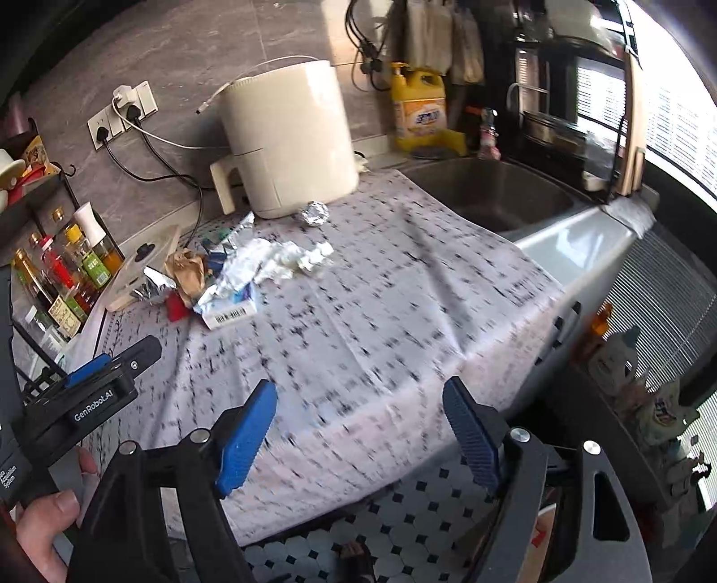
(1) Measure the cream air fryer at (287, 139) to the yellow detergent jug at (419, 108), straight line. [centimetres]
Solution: 38.9
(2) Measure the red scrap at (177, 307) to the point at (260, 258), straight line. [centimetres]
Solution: 13.5
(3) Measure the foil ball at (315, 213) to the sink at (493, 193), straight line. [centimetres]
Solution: 46.5
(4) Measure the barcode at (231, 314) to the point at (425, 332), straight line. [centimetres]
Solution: 21.0
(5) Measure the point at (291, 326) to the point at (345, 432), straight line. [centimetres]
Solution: 12.4
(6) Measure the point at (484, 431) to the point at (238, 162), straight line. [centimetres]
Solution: 48.5
